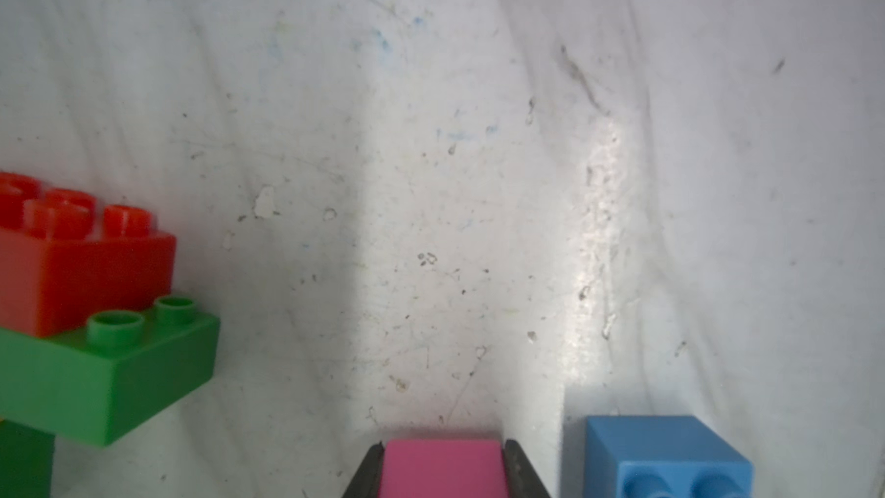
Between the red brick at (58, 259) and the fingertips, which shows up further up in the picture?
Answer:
the red brick at (58, 259)
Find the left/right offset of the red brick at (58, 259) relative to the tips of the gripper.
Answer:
7.2 centimeters left
